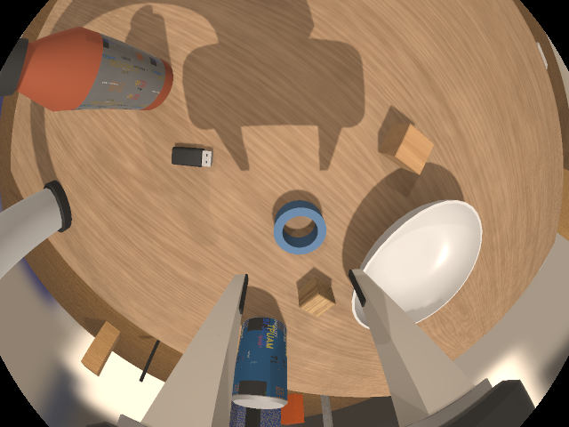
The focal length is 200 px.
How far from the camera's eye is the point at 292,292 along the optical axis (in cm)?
23.0

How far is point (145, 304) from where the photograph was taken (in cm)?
25.4

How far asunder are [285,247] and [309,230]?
0.032m

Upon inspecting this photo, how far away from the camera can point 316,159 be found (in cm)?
16.9

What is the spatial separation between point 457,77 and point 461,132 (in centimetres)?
6.6

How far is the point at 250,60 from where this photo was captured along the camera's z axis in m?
0.133

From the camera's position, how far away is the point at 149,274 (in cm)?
22.4

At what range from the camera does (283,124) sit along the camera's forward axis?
0.156 meters

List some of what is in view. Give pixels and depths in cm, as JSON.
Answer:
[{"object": "can", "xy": [261, 365], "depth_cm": 17.6}, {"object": "bowl", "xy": [424, 258], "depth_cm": 21.0}, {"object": "block", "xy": [316, 297], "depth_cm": 19.4}, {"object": "cube", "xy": [406, 147], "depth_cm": 13.2}, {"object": "plug", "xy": [191, 157], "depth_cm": 15.8}]

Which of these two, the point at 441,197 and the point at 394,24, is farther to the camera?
the point at 441,197

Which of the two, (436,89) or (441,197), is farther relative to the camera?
(441,197)

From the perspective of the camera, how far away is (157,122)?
15.1cm

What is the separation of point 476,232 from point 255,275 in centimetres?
27.3

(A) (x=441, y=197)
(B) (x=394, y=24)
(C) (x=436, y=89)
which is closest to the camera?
(B) (x=394, y=24)

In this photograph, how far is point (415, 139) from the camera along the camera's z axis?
0.422 feet

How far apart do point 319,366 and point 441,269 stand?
311mm

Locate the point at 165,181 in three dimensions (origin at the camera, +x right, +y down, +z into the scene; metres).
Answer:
(-0.121, -0.033, 0.174)

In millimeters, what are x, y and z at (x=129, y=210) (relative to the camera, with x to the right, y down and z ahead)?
(-186, -4, 186)
